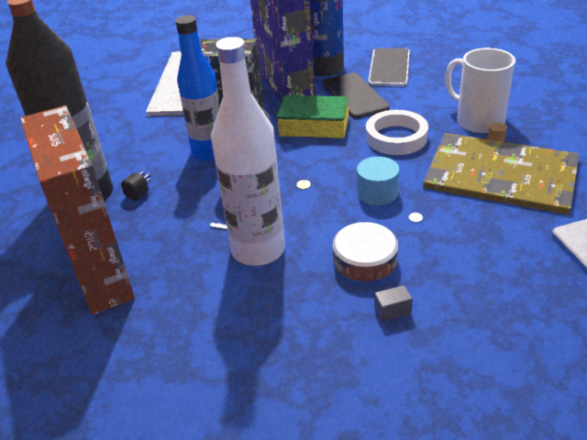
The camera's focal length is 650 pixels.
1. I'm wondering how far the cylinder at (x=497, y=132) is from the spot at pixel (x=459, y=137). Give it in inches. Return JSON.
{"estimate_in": 2.3}
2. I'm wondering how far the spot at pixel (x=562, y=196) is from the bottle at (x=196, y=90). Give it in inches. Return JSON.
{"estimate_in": 22.1}
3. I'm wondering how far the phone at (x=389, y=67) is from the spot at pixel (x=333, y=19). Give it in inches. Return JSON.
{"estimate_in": 5.9}
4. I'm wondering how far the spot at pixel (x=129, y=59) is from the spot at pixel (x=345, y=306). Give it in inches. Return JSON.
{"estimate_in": 33.7}
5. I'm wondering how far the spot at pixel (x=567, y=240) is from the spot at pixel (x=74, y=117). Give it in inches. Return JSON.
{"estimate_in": 27.2}
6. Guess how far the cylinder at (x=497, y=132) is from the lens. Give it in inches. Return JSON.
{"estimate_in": 40.9}
